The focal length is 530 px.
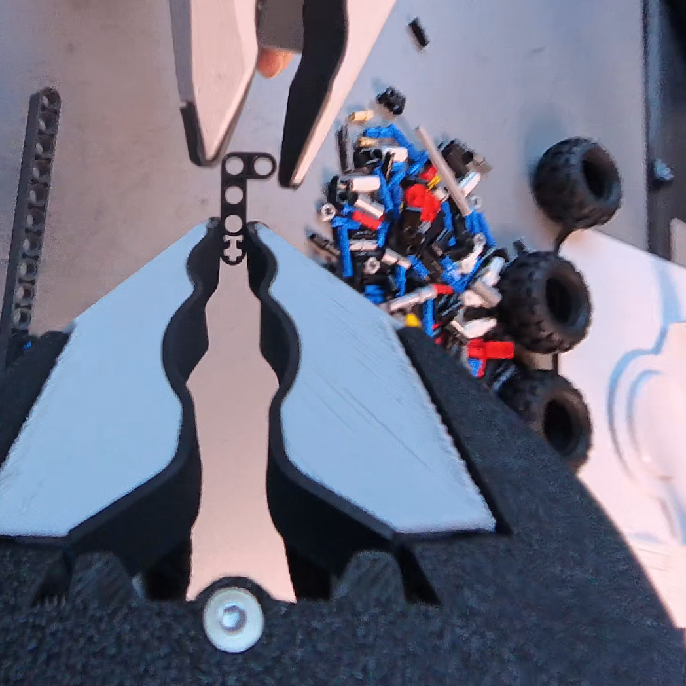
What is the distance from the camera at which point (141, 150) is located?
0.200 m

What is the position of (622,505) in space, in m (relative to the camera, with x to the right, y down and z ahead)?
(0.153, 0.089, 0.359)

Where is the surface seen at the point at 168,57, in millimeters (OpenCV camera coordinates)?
(-78, -127, 209)

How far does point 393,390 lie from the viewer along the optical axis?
3.47 inches

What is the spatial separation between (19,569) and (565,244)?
0.354 metres

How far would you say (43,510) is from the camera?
0.204ft

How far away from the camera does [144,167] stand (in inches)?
7.92

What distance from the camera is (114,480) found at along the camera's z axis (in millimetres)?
67

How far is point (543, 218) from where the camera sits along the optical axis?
35.0cm

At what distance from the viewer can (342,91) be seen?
140 millimetres

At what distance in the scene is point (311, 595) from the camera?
0.763ft

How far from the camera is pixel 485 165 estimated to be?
1.041 ft

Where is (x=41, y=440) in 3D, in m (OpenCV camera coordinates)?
(-0.043, 0.014, 0.069)
